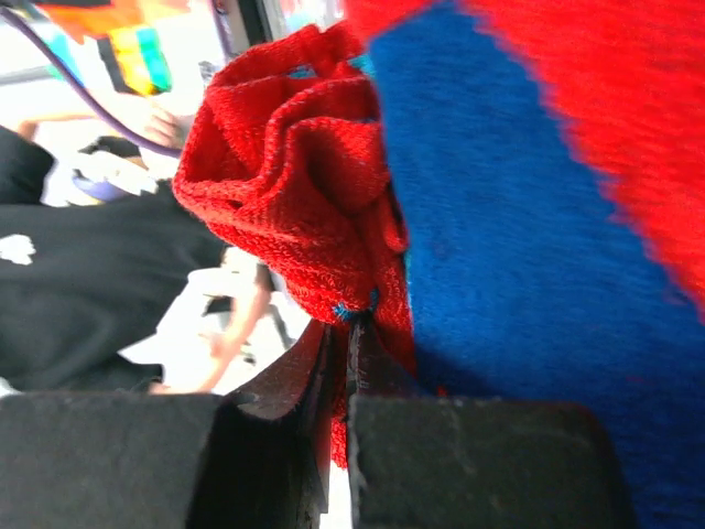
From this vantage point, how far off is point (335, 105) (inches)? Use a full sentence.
Relative to the camera, point (335, 105) sits at a depth of 3.9 in.
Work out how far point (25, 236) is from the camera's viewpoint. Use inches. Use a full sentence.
Along the camera's viewing axis, point (25, 236) is 39.0 in out.
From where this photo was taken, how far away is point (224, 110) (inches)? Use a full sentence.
Measured from the camera, point (224, 110) is 4.0 in away.
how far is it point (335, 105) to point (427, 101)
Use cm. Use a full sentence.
The distance separating point (335, 105) and point (427, 101) is roughly 2.7 cm.
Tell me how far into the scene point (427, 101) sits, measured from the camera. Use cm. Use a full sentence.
The estimated depth of point (427, 101) from the camera is 8.0 cm.
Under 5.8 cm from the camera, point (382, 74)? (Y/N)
N.
